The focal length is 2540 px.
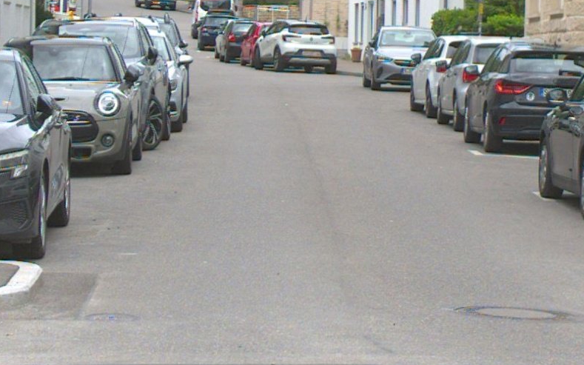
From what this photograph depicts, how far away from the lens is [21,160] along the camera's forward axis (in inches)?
661

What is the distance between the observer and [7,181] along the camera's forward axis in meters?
14.5

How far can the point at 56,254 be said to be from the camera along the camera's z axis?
17137mm

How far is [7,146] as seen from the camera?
570 inches

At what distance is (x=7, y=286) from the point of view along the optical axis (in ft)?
47.6

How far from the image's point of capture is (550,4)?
5992 cm
